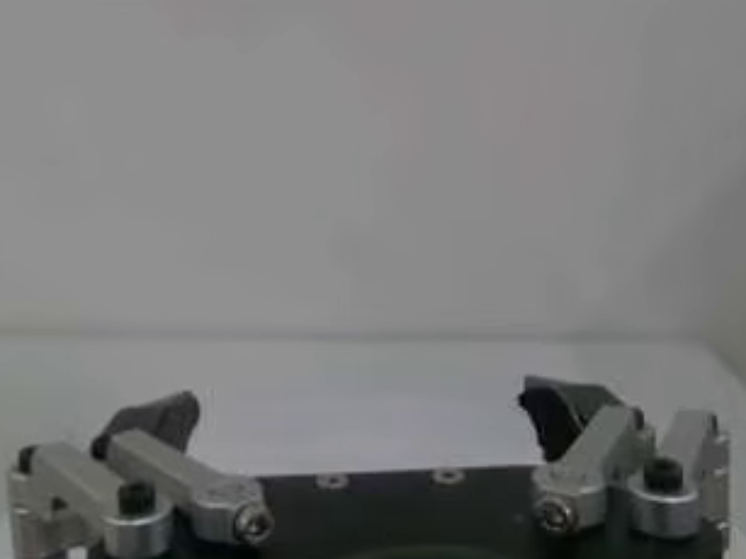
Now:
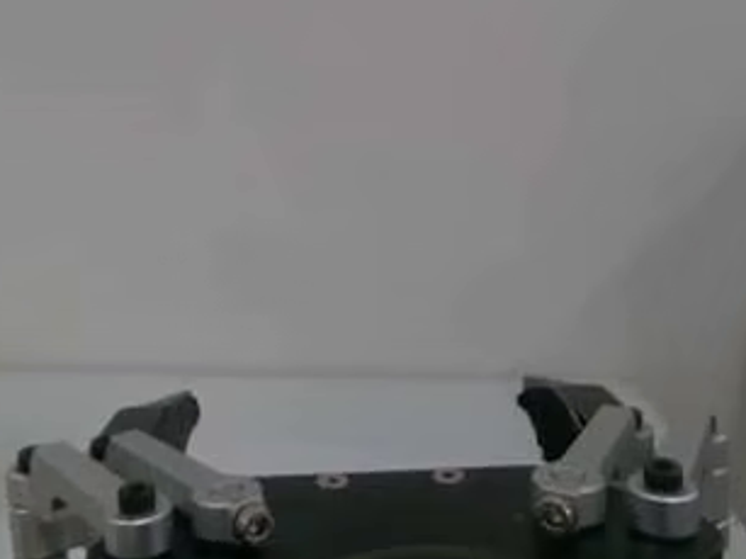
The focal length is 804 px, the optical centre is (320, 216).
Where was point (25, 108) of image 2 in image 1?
[83, 71]
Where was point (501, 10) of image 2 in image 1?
out of view
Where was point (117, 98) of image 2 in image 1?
[175, 59]
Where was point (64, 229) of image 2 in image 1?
[123, 192]
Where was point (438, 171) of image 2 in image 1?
[499, 127]
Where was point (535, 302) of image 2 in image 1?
[597, 259]
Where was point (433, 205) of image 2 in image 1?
[494, 162]
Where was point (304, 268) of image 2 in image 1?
[364, 228]
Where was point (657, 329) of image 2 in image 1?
[721, 285]
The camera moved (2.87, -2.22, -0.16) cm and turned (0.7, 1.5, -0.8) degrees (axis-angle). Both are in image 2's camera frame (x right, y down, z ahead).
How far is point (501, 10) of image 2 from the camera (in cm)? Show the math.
Same point in image 1: out of view, so can't triangulate
Depth by eye: about 55.2 cm
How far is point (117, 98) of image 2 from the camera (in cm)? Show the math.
Same point in image 1: (175, 59)
Lens distortion: small
Without the rotation = (175, 59) rotated by (-0.7, -1.5, 0.8) degrees = (156, 66)
Parallax in x = 156 - 117 = 39 px
Pixels from centre = 156 - 320 = -164 px
Depth = (focal length * move right - pixels from centre * move ahead) / parallax = (804 * 2.87 - (-164) * (-0.16)) / 39 = (2307.48 - 26.24) / 39 = 2281.24 / 39 = 58.5 cm
